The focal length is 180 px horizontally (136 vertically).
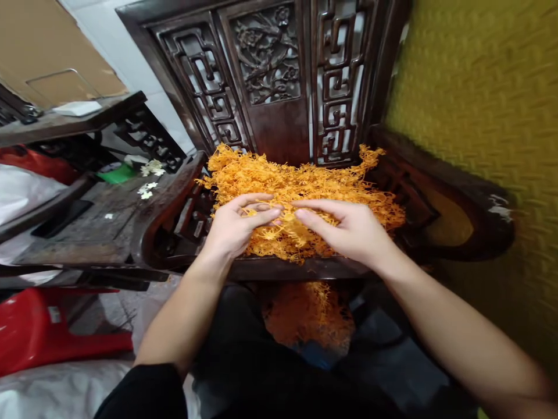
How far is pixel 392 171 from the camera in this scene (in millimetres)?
524

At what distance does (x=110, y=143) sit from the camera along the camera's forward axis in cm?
61.5

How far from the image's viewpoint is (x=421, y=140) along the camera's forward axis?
0.486m

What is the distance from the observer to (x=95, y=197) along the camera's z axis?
0.594 m

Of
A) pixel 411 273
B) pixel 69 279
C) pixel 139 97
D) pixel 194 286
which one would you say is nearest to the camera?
pixel 411 273

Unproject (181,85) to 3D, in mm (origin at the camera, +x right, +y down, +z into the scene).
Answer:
(-270, -448, 484)

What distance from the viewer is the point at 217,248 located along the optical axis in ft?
0.787

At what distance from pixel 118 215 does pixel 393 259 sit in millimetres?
654

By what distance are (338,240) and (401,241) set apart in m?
0.405

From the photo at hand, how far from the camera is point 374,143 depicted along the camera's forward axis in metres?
0.580

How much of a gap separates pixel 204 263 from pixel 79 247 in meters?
0.462

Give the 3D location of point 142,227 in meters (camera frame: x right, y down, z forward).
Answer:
(-0.279, 0.049, 0.352)

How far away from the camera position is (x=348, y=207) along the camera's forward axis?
0.215m

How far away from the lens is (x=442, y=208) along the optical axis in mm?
464

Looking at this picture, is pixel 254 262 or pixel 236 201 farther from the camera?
pixel 254 262

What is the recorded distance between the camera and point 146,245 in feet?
1.119

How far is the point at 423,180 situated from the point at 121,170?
3.031 ft

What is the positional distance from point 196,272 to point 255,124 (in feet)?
1.895

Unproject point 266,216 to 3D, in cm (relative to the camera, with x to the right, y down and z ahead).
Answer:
(-2.0, 1.4, 27.1)

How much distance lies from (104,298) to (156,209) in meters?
0.991

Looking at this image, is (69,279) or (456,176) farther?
(69,279)

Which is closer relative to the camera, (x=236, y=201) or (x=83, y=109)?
(x=236, y=201)

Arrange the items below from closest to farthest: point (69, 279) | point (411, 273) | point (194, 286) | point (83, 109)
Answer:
point (411, 273)
point (194, 286)
point (83, 109)
point (69, 279)
